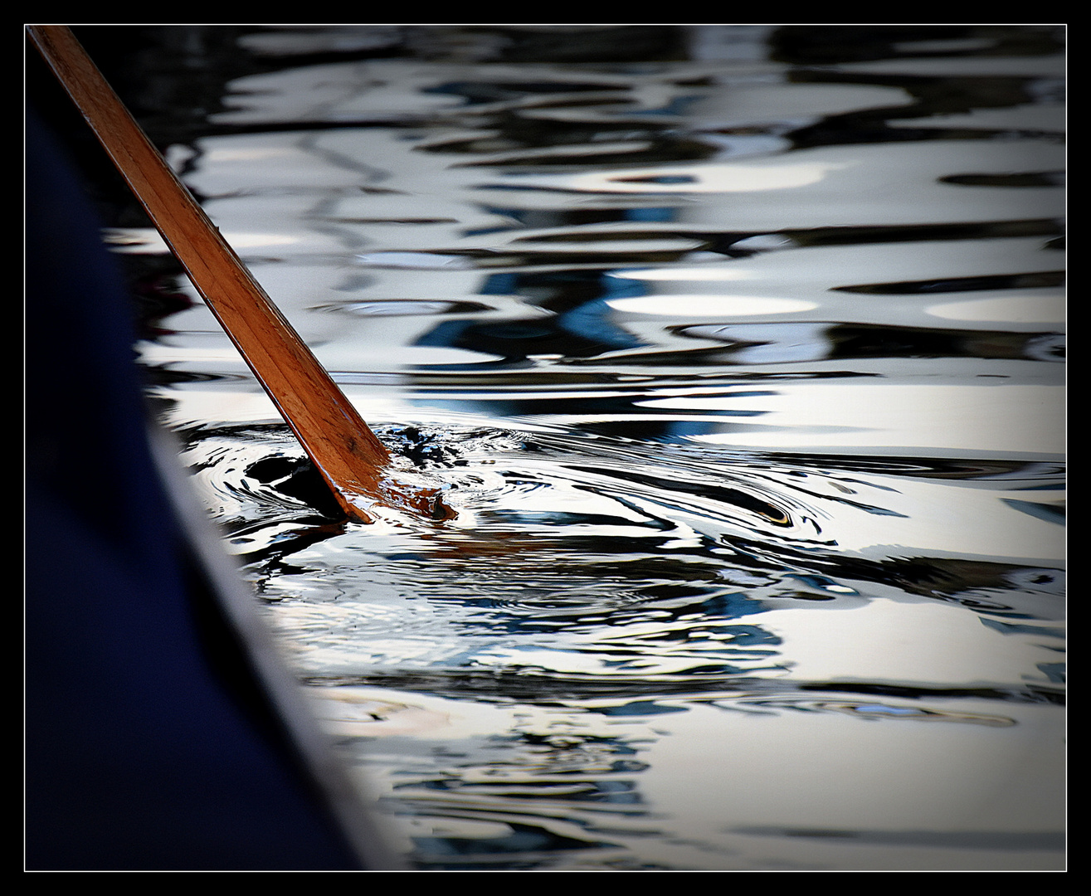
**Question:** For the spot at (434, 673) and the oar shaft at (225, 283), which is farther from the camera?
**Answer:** the oar shaft at (225, 283)

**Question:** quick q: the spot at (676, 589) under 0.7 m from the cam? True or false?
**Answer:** false

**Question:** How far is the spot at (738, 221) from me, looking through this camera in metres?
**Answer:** 1.55 m

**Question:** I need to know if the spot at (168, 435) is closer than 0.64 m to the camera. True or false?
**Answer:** false

